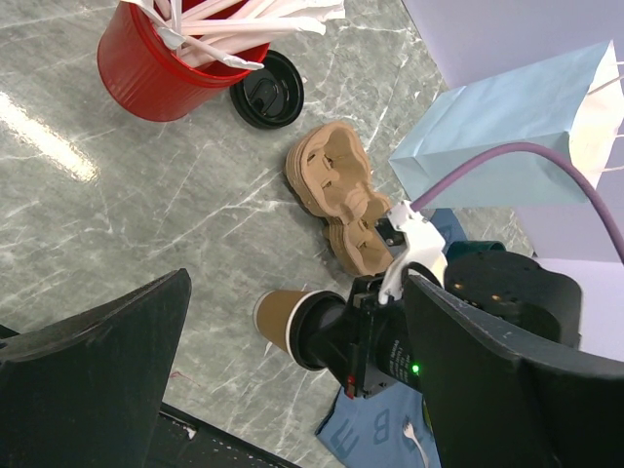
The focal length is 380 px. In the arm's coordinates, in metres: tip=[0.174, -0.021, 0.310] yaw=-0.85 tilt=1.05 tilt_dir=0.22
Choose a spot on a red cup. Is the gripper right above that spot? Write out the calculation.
Red cup: at (143, 75)
Spot straight below the gripper: (111, 248)
Gap right in the image ≈ 0.003 m
Gap up in the image ≈ 0.146 m
Image right, in the arm's axes = (cos(yaw), sin(yaw)) = (cos(-0.85), sin(-0.85)) = (0.660, -0.751)
Image up, in the arm's axes = (-sin(yaw), cos(yaw)) = (0.751, 0.660)
Move = gap right × image right + gap up × image up = 0.003 × (0.660, -0.751) + 0.146 × (0.751, 0.660) = (0.112, 0.094) m
New position = tip + move = (0.174, -0.021) + (0.112, 0.094) = (0.286, 0.073) m
Length of the move = √(0.112² + 0.094²) = 0.146 m
Lined up (within 0.02 m)? 0.146 ≥ 0.02, so no
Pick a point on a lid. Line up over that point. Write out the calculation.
Lid: at (267, 97)
Spot straight below the gripper: (111, 248)
Gap right in the image ≈ 0.169 m
Gap up in the image ≈ 0.183 m
Image right, in the arm's axes = (cos(yaw), sin(yaw)) = (cos(-0.85), sin(-0.85)) = (0.660, -0.751)
Image up, in the arm's axes = (-sin(yaw), cos(yaw)) = (0.751, 0.660)
Move = gap right × image right + gap up × image up = 0.169 × (0.660, -0.751) + 0.183 × (0.751, 0.660) = (0.249, -0.006) m
New position = tip + move = (0.174, -0.021) + (0.249, -0.006) = (0.423, -0.027) m
Length of the move = √(0.249² + (-0.006)²) = 0.249 m
Lined up before the move (within 0.02 m)? 0.249 ≥ 0.02, so no
